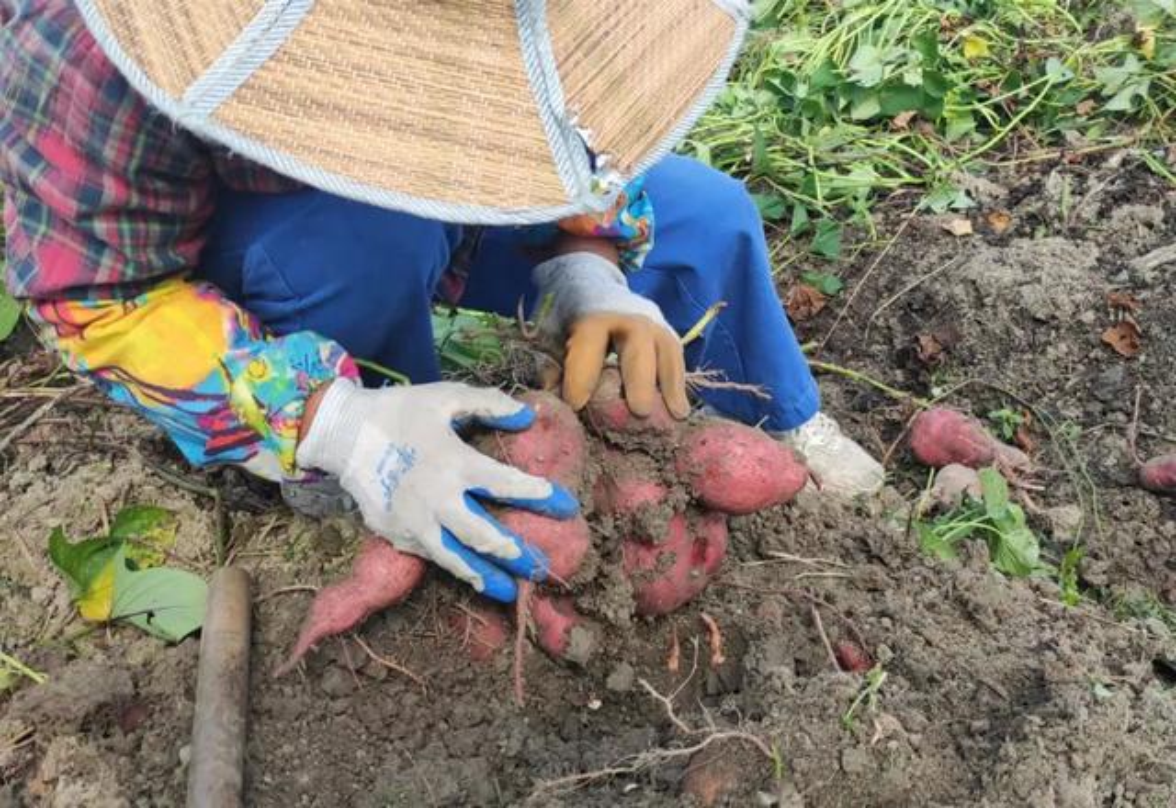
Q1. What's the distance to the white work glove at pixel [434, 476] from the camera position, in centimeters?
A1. 125 cm

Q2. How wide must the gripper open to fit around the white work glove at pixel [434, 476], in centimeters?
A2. 13 cm

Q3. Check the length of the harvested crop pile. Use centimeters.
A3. 41 cm

